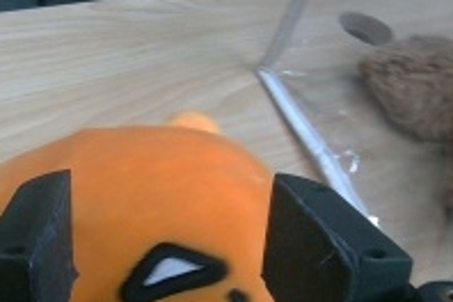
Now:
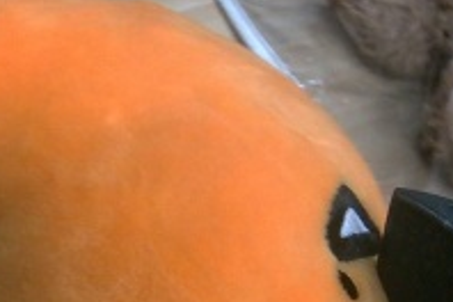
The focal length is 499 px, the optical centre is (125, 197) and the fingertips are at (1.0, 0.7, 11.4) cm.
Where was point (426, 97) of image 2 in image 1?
[449, 162]
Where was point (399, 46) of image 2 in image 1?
[424, 116]
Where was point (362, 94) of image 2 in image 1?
[393, 158]
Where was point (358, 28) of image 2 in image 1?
[387, 99]
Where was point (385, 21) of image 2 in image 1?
[411, 94]
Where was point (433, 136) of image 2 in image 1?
out of view
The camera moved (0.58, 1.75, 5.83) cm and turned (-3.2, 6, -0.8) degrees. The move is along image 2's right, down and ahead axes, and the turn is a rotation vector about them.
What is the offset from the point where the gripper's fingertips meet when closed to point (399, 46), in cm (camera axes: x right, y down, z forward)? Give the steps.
Same point in image 1: (424, 116)
Lens distortion: small
With the camera's turn undone = (424, 116) rotated by (3.2, -6, 0.8) degrees = (361, 96)
Disparity in y = 96 - 46 = 50 px
Pixels from centre = 96 - 197 = -101 px
Depth = (focal length * move down - pixels from centre * move ahead) / disparity = (499 * 1.75 - (-101) * 5.83) / 50 = (873.25 - (-588.83)) / 50 = 1462.08 / 50 = 29.2 cm
Right of the camera ~ 16.2 cm
Down from the camera ~ -8.9 cm
Offset = (right, down, depth) - fingertips = (16.2, -8.9, 29.2) - (1.0, 0.7, 11.4) = (15.2, -9.6, 17.8) cm
Between the fingers? no
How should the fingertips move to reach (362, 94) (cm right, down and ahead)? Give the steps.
Same point in image 1: (393, 158)
Lens distortion: small
With the camera's turn undone = (393, 158) rotated by (3.2, -6, 0.8) degrees = (331, 136)
Disparity in y = 136 - 94 = 42 px
Pixels from centre = 136 - 197 = -61 px
Depth = (focal length * move down - pixels from centre * move ahead) / disparity = (499 * 1.75 - (-61) * 5.83) / 42 = (873.25 - (-355.63)) / 42 = 1228.88 / 42 = 29.3 cm
Right of the camera = (x - centre x) * depth / focal length = (362 - 125) * 29.3 / 499 = 13.9 cm
Down from the camera = (y - centre y) * depth / focal length = (94 - 197) * 29.3 / 499 = -6.0 cm
Offset = (right, down, depth) - fingertips = (13.9, -6.0, 29.3) - (1.0, 0.7, 11.4) = (12.9, -6.7, 17.9) cm
Between the fingers? no
